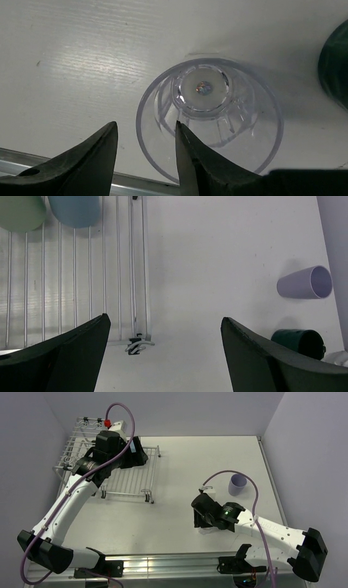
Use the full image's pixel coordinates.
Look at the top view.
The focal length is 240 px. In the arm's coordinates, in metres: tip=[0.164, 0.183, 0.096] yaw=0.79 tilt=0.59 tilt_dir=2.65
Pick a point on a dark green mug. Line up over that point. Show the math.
Dark green mug: at (338, 63)
Where the gripper would land: (166, 90)
Offset right in the picture ~ 0.134 m
Offset up in the picture ~ 0.033 m
Picture right, in the arm's axes = (cos(yaw), sin(yaw)) = (cos(0.79), sin(0.79)) = (0.704, 0.710)
Picture up, in the arm's axes = (-sin(yaw), cos(yaw)) = (-0.710, 0.704)
Move = offset right * picture right + offset up * picture up = 0.134 * (0.704, 0.710) + 0.033 * (-0.710, 0.704) = (0.071, 0.118) m
New position = tip + move = (0.164, 0.183) + (0.071, 0.118) = (0.235, 0.301) m
Distance to move = sqrt(0.071**2 + 0.118**2) = 0.138 m
Lined up to begin with (within 0.02 m)? 0.138 >= 0.02, so no
